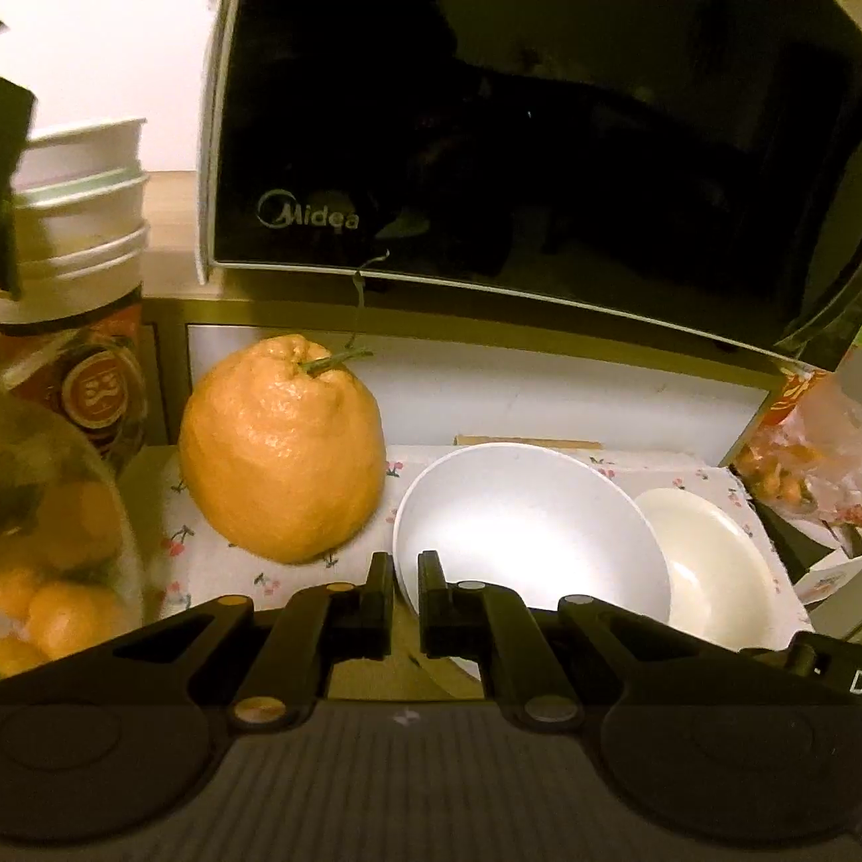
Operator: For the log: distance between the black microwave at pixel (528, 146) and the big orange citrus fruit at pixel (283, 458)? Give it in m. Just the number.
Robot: 0.15
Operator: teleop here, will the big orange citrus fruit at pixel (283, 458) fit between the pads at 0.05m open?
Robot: No.
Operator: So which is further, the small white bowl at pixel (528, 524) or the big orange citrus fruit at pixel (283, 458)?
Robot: small white bowl
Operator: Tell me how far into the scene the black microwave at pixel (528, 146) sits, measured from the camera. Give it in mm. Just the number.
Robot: 159
